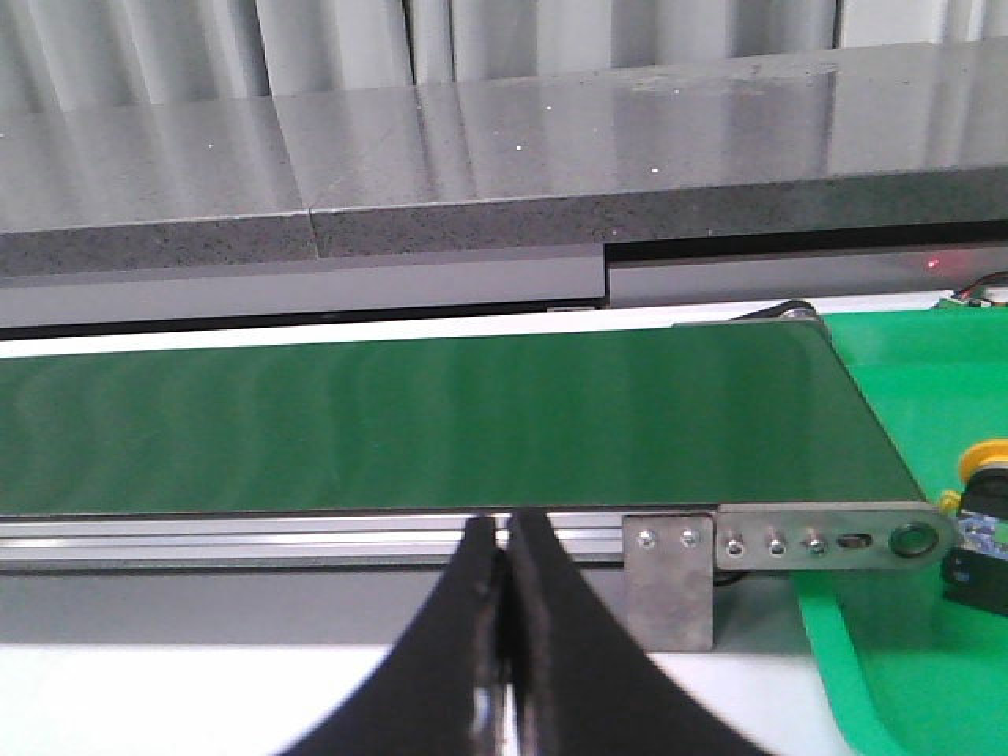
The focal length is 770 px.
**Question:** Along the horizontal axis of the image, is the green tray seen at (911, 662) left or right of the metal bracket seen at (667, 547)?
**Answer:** right

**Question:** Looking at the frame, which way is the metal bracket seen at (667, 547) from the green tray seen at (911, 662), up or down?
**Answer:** up

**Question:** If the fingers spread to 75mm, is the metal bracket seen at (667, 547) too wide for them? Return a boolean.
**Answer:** false

